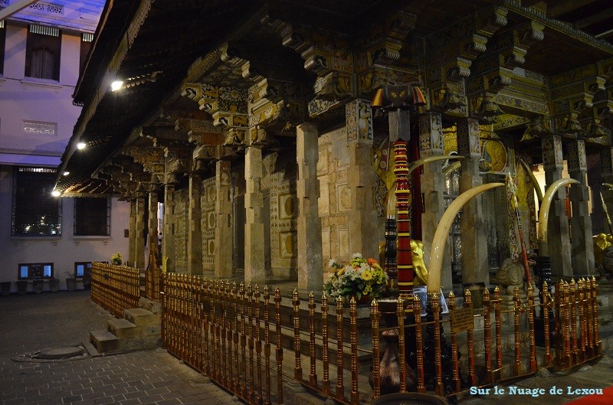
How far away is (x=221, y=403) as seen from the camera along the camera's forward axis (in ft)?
15.4

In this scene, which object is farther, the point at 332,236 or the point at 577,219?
the point at 577,219

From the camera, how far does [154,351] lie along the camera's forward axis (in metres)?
7.41

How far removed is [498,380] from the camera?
4281mm

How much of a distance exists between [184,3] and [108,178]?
49.8ft

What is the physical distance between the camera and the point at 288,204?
11062mm

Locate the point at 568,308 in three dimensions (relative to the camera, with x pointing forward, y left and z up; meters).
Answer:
(4.96, -2.94, -1.18)

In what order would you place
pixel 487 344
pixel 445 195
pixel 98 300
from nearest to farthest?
pixel 487 344, pixel 445 195, pixel 98 300

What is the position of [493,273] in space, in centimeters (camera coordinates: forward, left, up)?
(1119, -472, -180)

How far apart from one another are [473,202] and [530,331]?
3.77 m

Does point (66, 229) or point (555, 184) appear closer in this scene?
point (555, 184)

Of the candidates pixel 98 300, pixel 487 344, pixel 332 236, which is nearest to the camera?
pixel 487 344

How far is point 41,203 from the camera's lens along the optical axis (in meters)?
21.9

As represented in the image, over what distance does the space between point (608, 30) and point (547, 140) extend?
2.65 meters

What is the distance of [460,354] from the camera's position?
4289mm

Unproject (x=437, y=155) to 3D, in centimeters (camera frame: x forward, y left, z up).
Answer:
(721, -214, 76)

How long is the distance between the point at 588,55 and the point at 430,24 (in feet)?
12.2

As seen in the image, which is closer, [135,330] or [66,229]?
[135,330]

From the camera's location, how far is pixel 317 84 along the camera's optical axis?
6.82 metres

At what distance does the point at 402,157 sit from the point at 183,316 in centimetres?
399

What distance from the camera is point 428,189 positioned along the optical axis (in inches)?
294

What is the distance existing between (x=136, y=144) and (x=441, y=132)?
9.82 metres

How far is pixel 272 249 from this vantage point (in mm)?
11727
